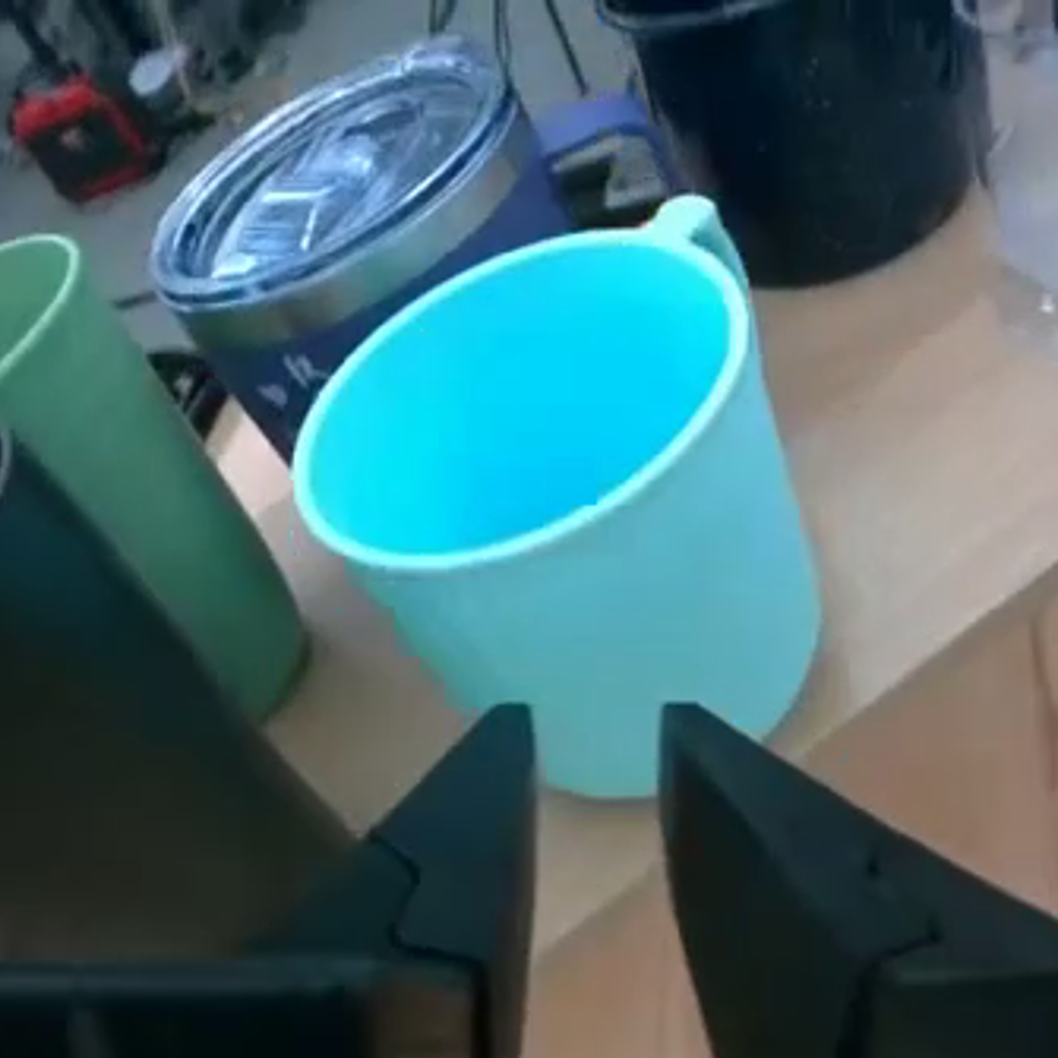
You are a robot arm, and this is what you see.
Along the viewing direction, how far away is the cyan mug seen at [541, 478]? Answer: 23.3 cm
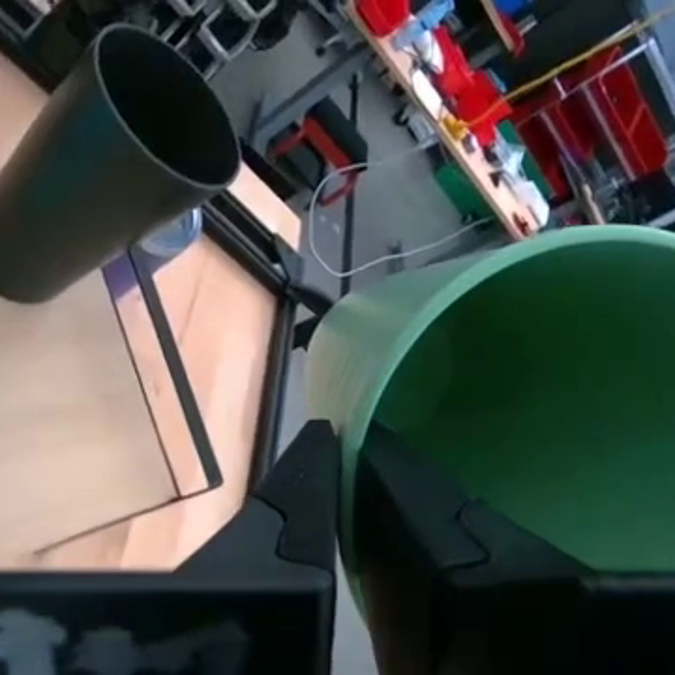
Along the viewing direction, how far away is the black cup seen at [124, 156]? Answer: 22.6 cm
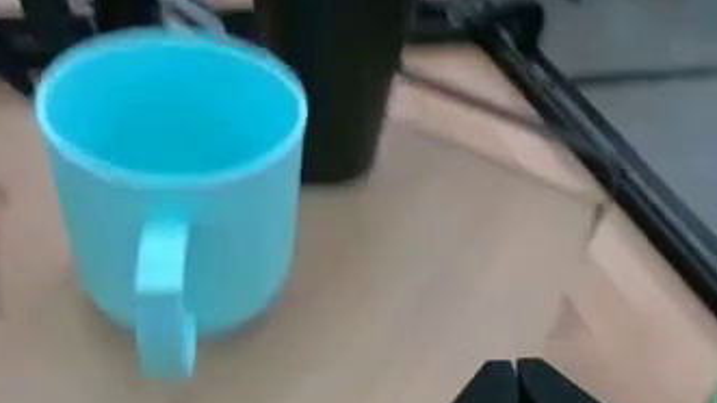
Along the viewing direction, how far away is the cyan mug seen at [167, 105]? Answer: 27.4 cm
